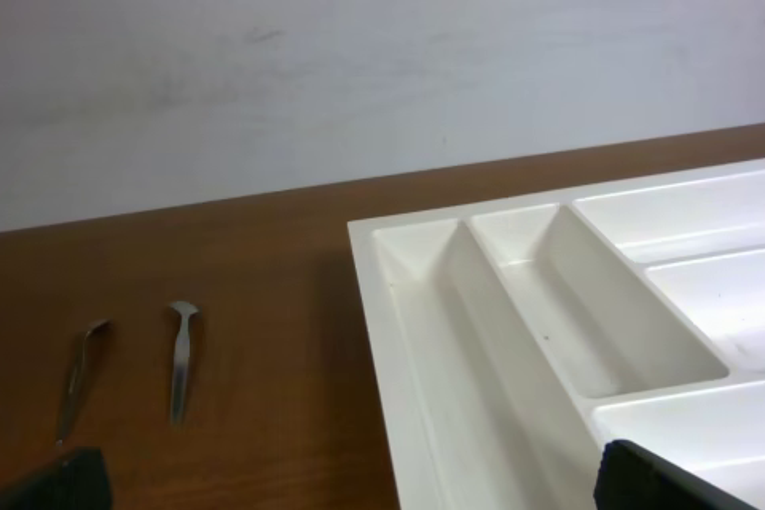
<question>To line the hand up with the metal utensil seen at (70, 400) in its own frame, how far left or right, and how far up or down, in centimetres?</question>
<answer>left 19.7 and down 15.2</answer>
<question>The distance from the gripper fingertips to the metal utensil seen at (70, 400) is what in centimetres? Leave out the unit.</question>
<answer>32.6</answer>
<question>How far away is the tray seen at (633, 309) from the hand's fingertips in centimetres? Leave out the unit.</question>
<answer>30.1</answer>
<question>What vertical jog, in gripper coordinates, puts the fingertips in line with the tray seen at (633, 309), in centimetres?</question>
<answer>down 8.8</answer>
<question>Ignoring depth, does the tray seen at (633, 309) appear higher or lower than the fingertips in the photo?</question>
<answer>higher</answer>
